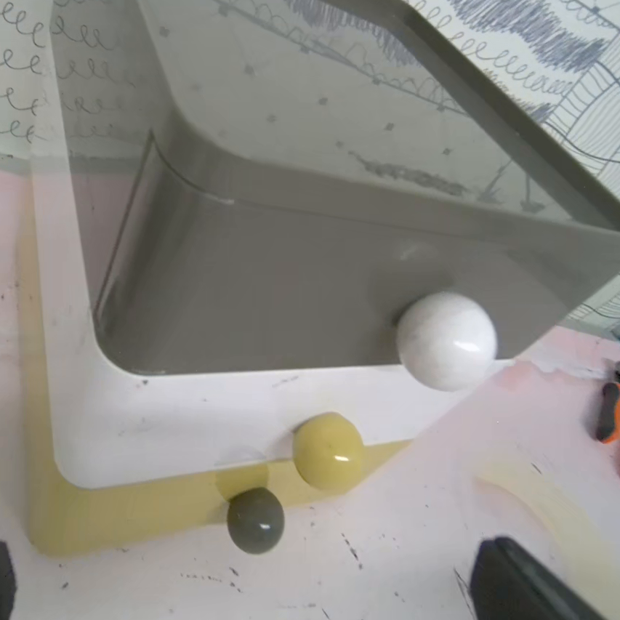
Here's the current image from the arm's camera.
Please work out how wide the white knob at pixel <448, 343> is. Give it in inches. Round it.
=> The white knob at pixel <448, 343>: about 1 inch.
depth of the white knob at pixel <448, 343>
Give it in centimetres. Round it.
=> Around 14 centimetres.
